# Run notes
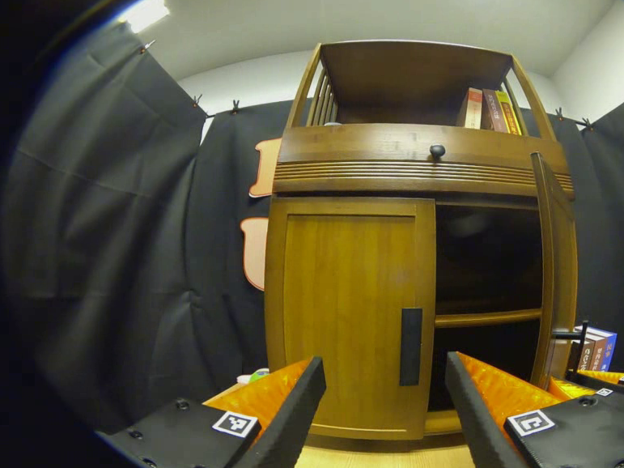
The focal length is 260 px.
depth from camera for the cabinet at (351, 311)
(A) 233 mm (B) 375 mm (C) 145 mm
B
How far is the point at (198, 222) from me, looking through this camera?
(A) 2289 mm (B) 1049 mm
B
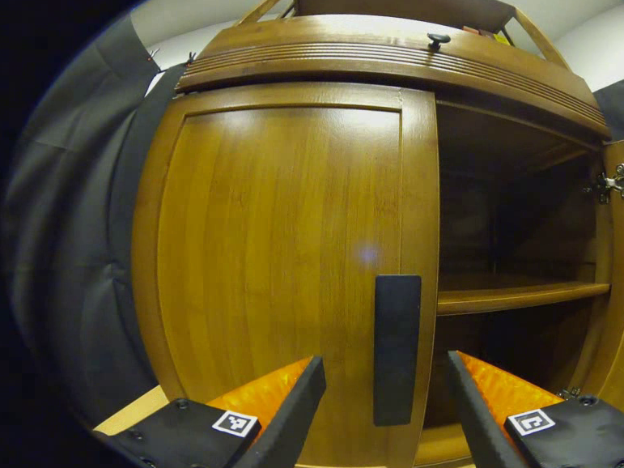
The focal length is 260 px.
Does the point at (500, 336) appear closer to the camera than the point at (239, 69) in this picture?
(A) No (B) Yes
A
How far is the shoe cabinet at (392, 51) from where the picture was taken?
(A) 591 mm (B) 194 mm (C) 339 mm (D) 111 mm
B
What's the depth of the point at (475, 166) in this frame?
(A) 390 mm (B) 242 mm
A
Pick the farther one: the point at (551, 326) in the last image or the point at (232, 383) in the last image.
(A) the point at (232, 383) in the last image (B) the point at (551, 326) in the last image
B
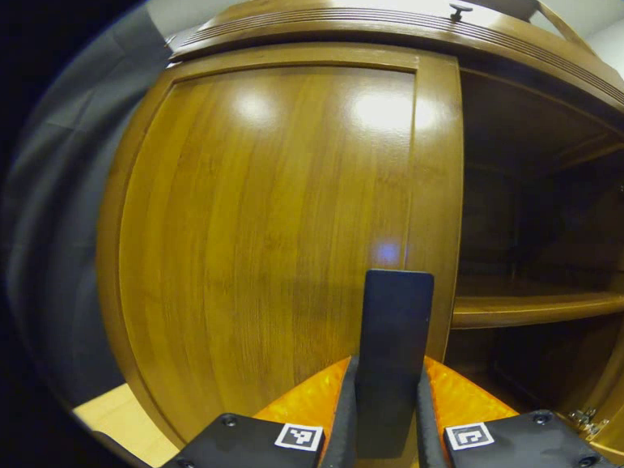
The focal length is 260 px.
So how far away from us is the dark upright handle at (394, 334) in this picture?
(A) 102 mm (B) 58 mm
A
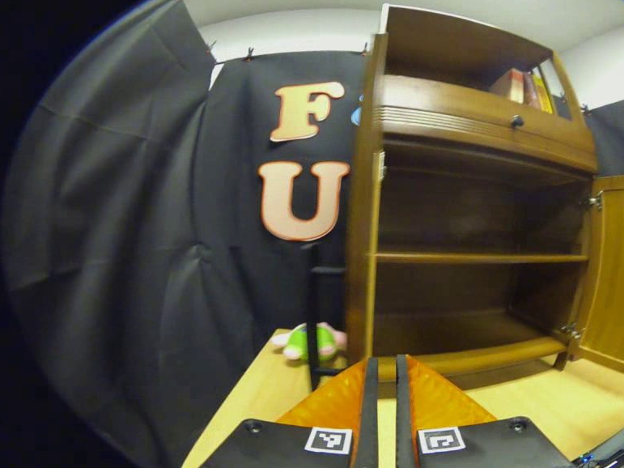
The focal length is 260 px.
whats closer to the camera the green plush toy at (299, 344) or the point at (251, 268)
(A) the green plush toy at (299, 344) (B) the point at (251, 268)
A
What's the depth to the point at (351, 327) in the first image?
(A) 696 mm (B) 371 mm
B
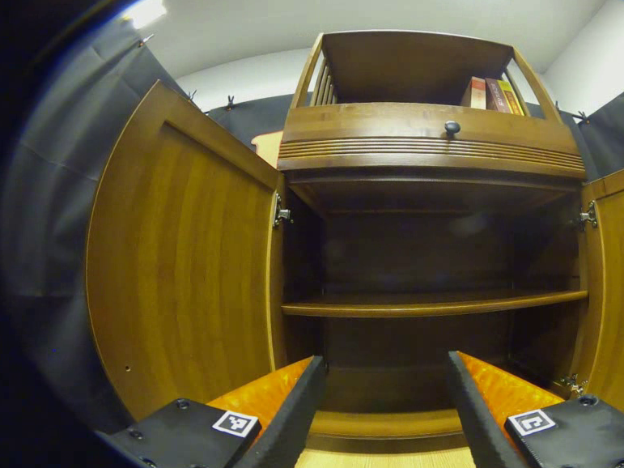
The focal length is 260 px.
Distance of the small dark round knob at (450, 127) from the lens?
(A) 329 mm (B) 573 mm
A
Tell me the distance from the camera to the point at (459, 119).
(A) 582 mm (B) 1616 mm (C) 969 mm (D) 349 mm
D
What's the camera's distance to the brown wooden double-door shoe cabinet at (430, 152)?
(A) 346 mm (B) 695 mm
A
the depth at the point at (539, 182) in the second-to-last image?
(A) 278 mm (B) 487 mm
B
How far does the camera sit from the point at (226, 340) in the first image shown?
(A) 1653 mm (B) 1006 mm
B
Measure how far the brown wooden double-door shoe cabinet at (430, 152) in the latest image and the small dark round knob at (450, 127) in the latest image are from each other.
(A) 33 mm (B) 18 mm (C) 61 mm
C
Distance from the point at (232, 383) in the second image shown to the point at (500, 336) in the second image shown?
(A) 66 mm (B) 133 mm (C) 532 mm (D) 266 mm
C
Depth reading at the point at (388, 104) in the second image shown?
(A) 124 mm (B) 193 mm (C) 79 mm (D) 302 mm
B
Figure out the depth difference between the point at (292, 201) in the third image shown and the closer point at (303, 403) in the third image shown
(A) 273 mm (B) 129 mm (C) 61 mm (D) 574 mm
C
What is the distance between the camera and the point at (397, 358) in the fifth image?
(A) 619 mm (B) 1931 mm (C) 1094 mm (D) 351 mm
A
